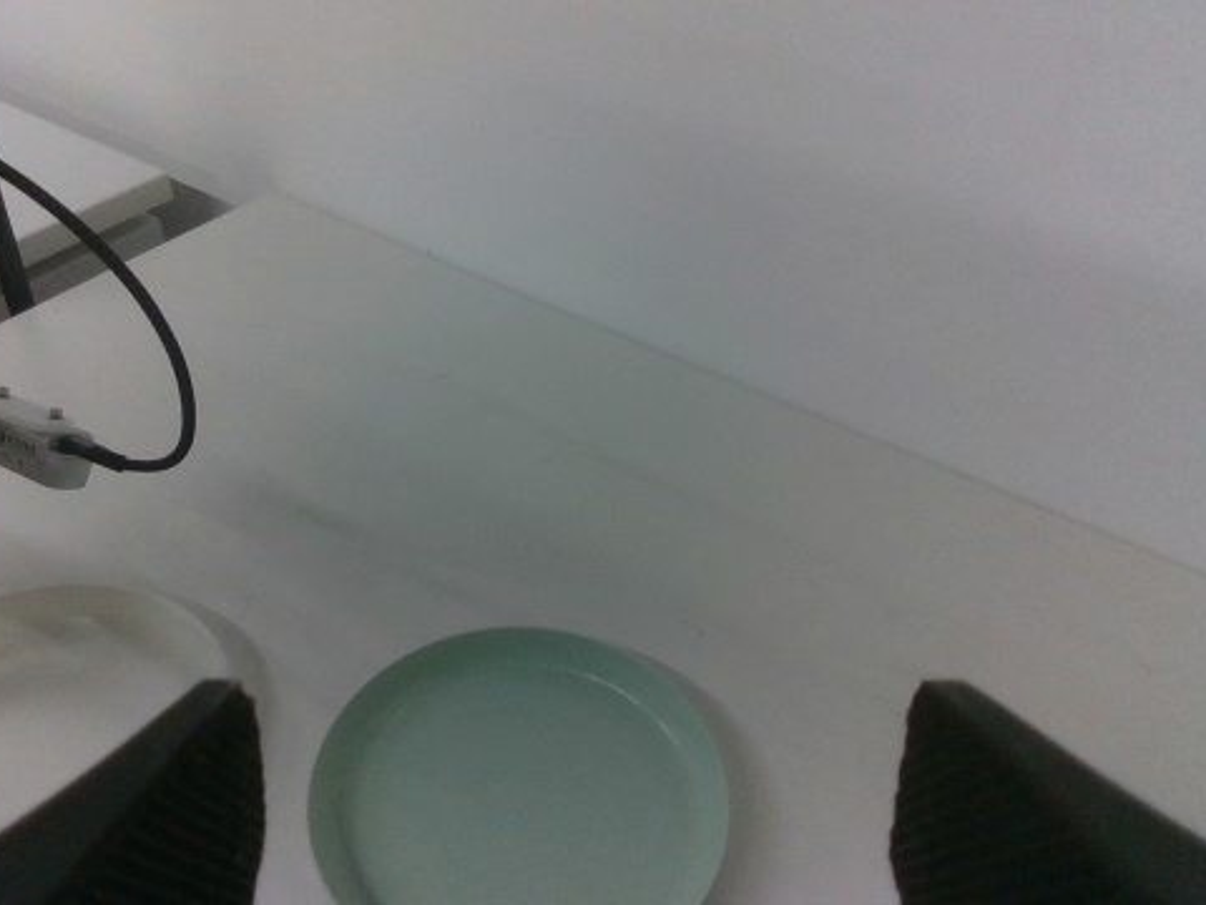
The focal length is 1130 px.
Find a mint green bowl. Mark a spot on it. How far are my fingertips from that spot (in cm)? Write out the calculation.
Where the fingertips would meet: pixel (591, 753), depth: about 11.9 cm
Mint green bowl: pixel (518, 783), depth: about 52.5 cm
Ahead = object depth - fingertip depth = 52.5 - 11.9 = 40.6 cm
Right of the fingertips: about -1.1 cm
Down from the fingertips: about 12.2 cm
Straight-line distance = sqrt(ahead^2 + right^2 + down^2) = sqrt(40.6^2 + (-1.1)^2 + 12.2^2) = 42.4 cm
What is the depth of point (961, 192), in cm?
62.4
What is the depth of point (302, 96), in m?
0.909
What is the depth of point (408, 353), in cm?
79.6
